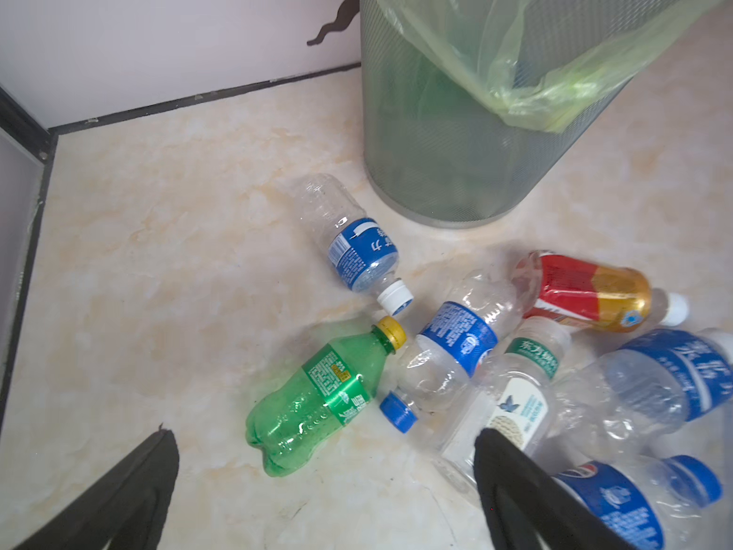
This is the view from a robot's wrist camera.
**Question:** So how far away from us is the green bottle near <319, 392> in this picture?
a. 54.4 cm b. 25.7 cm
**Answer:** b. 25.7 cm

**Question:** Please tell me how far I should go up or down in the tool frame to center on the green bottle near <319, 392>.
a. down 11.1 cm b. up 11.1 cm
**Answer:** a. down 11.1 cm

